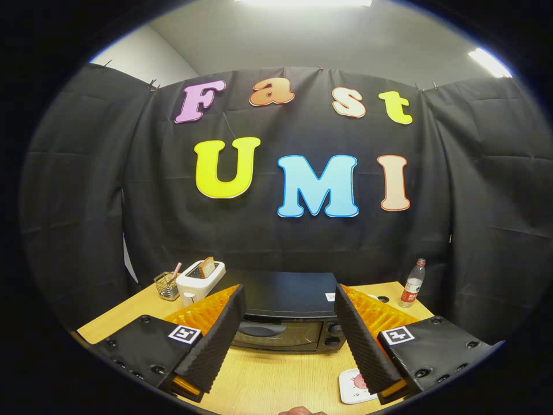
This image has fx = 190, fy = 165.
### Work out how far the plastic bottle at (413, 283) is from the camera's viewpoint. (Unit: millimeters) Leave out the unit.
444

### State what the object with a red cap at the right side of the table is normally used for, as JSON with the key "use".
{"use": "holding a drink"}

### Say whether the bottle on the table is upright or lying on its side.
Upright.

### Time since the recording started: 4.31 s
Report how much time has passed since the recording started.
4.31 s have passed since the recording started.

### Which is nearest the camera out of the black toaster oven at (284, 312) and the white pop-up toaster at (199, 280)?
black toaster oven

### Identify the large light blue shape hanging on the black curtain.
It is a cut-out letter M.

### I want to know how far the surface at (415, 93) is from the camera. (Unit: millimeters) Leave out the unit.
676

### Length of the straight line joining the white pop-up toaster at (199, 280) and the surface at (219, 189)? (Unit: millimeters) Leave out the unit.
446

